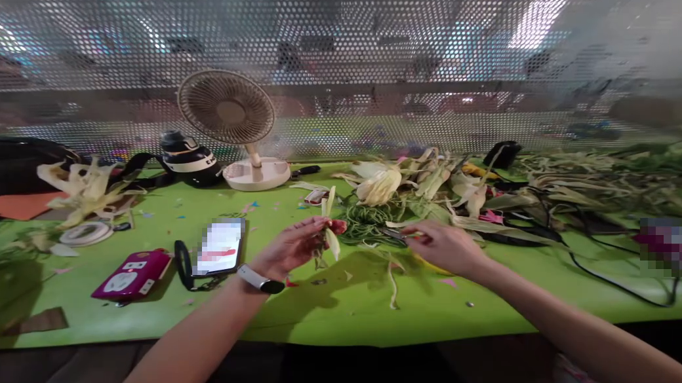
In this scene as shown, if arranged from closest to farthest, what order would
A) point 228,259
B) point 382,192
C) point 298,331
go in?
point 298,331
point 228,259
point 382,192

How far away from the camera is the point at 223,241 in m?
0.411

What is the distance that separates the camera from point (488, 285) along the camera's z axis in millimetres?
234

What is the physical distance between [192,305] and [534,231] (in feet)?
2.226

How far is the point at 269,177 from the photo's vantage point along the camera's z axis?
59.3cm

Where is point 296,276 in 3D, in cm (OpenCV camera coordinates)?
(-7.9, 20.0, 34.2)

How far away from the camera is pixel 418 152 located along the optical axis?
77.7 centimetres

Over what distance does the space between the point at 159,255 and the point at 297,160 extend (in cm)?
51.6

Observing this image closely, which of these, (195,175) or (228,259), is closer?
(228,259)

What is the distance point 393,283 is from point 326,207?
0.687ft

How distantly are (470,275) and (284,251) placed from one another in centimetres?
24.0

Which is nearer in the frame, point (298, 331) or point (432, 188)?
point (298, 331)

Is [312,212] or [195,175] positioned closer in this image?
[312,212]

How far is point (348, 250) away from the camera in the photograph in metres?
0.393

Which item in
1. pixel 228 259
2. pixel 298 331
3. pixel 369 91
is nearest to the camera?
pixel 298 331

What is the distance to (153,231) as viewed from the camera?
44.4cm

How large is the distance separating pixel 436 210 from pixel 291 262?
348 mm

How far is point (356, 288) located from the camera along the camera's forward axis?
31.9 cm

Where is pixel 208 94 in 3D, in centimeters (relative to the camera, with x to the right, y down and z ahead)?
(-27.0, -25.8, 44.7)

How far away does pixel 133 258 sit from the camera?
0.349m

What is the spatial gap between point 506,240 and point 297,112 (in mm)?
1390

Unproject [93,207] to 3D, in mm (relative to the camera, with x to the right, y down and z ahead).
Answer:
(-600, 51, 485)

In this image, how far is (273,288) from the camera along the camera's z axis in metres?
0.273
